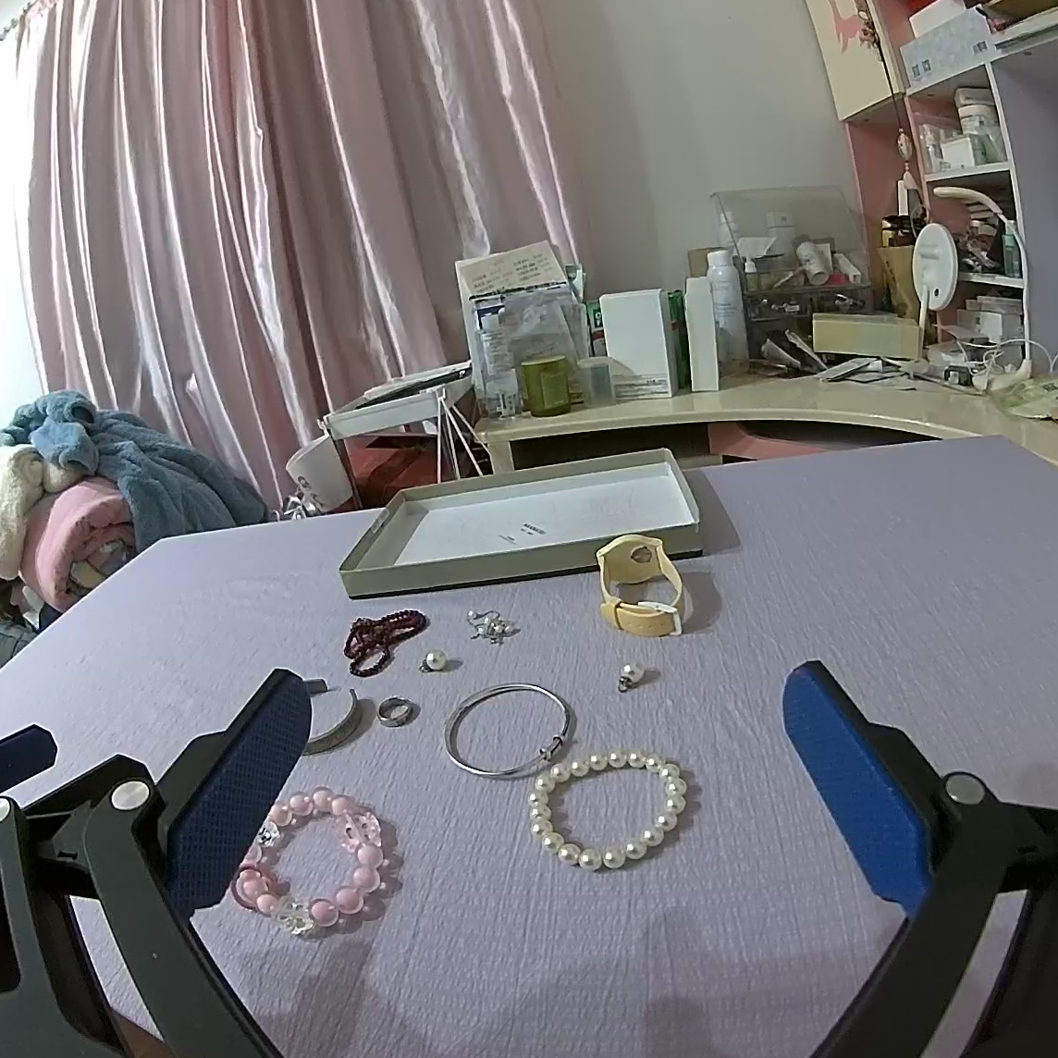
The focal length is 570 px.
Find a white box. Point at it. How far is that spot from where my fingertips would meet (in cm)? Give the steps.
Where the fingertips would meet: pixel (553, 665), depth: about 12.9 cm
White box: pixel (633, 317), depth: about 92.3 cm
Forward = object depth - fingertip depth = 92.3 - 12.9 = 79.4 cm
Right of the fingertips: about 14.4 cm
Down from the fingertips: about -36.0 cm
Total distance = sqrt(forward^2 + right^2 + down^2) = sqrt(79.4^2 + 14.4^2 + (-36.0)^2) = 88.4 cm
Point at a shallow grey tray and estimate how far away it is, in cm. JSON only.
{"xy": [526, 522], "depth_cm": 54.3}
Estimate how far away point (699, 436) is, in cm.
95.8
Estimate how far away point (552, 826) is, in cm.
22.4
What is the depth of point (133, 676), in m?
0.39
